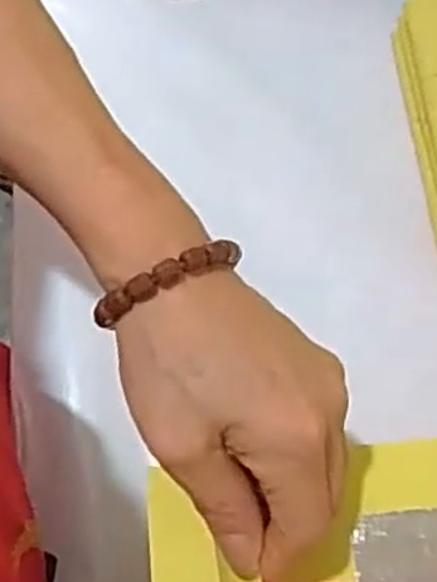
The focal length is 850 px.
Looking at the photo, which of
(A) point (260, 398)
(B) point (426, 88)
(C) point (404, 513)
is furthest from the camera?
(B) point (426, 88)

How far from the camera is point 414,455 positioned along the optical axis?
33.5 centimetres

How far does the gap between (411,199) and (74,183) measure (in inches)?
10.63

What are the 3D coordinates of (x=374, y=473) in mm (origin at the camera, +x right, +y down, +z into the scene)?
(61, 71, 333)

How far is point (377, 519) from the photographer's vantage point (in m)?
0.328

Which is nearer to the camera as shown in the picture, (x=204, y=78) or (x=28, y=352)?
(x=28, y=352)

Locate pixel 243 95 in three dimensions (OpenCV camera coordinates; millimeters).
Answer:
(15, -120, 516)

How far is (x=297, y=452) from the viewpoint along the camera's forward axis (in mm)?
260

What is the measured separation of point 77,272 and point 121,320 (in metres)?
0.180

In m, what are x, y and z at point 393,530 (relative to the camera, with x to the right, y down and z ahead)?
(0.067, 0.091, 0.327)

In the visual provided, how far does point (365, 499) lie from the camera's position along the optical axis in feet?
1.083

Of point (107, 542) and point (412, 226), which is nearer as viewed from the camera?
point (107, 542)

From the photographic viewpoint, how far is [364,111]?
0.498 metres

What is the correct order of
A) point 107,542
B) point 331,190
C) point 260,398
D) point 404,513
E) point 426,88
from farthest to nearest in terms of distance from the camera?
point 331,190 > point 426,88 > point 107,542 > point 404,513 > point 260,398

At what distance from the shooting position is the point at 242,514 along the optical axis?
11.03 inches

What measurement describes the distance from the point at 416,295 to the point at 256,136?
0.135 meters

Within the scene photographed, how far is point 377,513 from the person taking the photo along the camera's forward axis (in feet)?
1.078

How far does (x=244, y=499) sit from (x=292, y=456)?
2.8 centimetres

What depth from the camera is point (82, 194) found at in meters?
0.276

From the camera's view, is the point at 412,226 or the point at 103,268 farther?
the point at 412,226

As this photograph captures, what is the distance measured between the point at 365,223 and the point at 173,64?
156 mm

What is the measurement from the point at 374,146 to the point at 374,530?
0.248 meters

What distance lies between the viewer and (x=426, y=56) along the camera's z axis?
46.1cm
